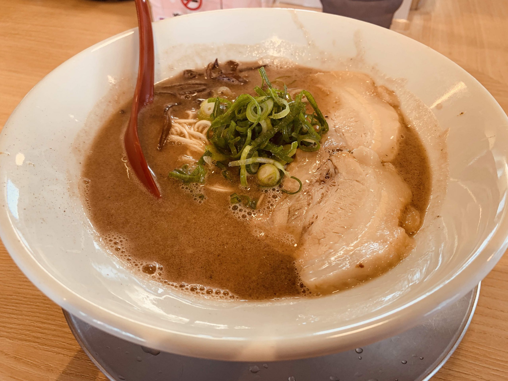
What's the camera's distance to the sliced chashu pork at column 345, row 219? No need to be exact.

174mm

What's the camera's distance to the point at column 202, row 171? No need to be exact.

199mm

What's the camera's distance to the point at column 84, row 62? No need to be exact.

211mm

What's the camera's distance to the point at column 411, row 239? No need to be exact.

167mm

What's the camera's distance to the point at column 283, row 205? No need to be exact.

186mm

